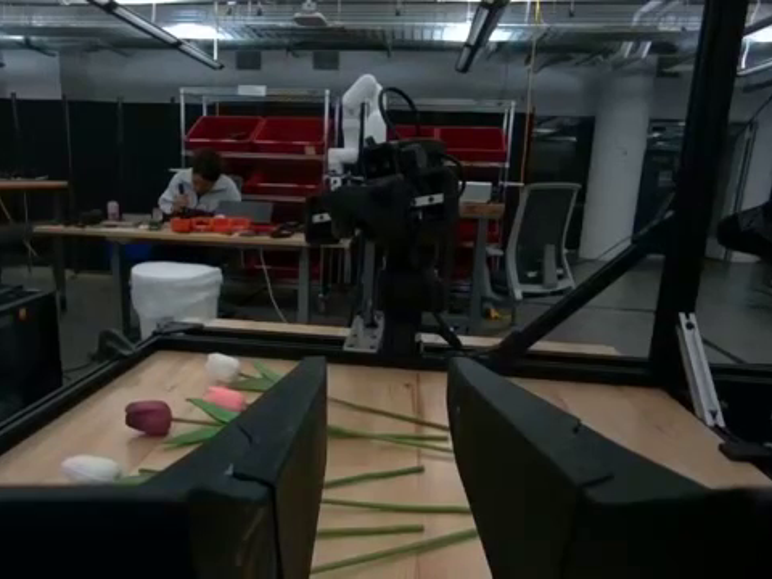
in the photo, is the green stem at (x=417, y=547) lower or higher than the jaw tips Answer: lower
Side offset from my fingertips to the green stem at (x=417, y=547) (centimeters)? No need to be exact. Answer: right 4cm
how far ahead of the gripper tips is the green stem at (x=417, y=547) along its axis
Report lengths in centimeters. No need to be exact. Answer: about 21cm
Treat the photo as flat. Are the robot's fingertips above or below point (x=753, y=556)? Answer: above
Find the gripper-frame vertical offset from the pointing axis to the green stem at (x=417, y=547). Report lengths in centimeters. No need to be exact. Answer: down 26cm
